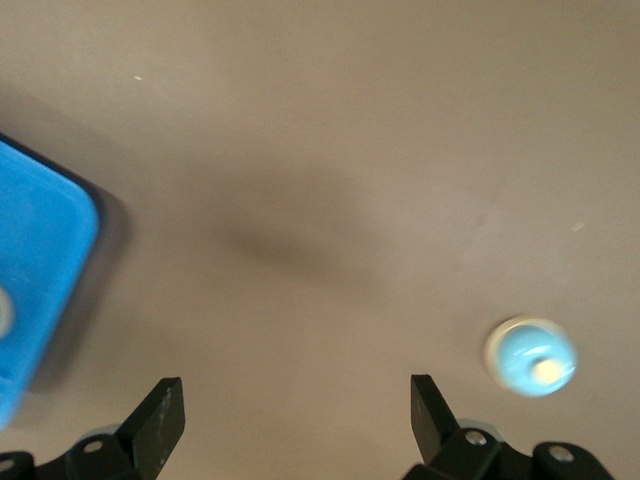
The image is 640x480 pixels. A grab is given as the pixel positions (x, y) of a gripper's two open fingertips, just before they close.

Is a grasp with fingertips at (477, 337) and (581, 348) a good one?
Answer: Yes

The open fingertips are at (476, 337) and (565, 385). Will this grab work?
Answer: Yes

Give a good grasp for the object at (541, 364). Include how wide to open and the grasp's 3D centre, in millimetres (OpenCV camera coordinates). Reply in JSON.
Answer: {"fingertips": [[493, 388], [563, 320]], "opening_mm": 83, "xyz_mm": [176, 97, 328]}

